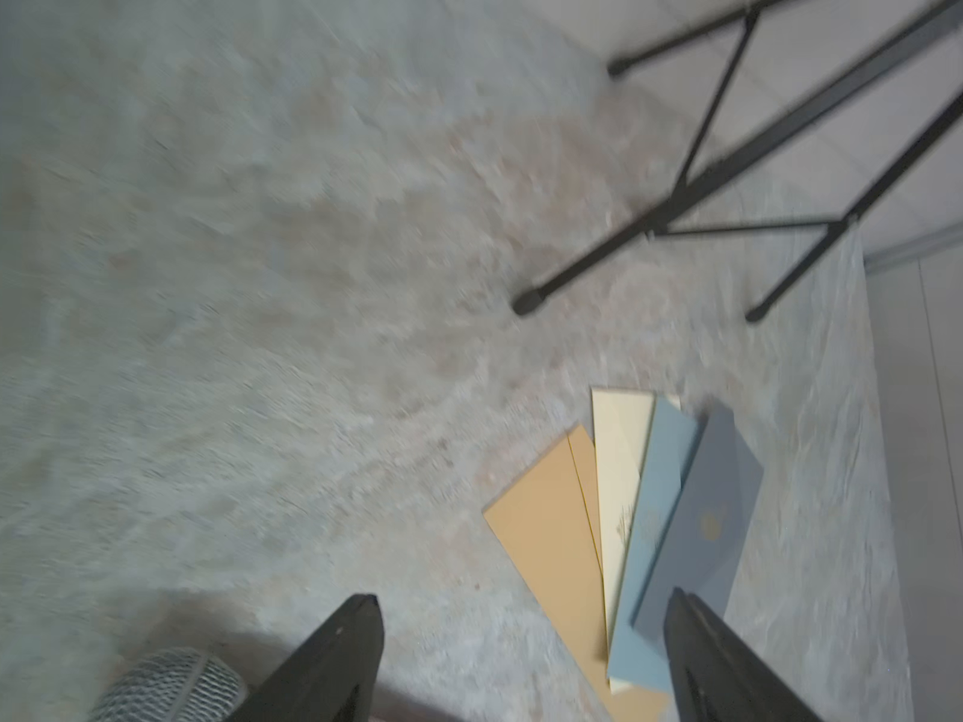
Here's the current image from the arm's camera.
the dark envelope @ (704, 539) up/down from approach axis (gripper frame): 7.9 in down
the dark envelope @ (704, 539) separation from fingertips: 13.1 in
